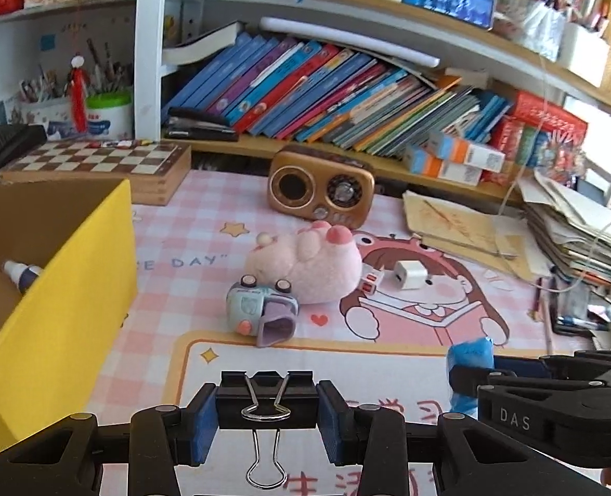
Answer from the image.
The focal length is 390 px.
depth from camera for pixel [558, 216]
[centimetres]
56.0
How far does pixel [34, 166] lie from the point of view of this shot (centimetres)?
47.0
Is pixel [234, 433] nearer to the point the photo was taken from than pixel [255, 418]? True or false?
false
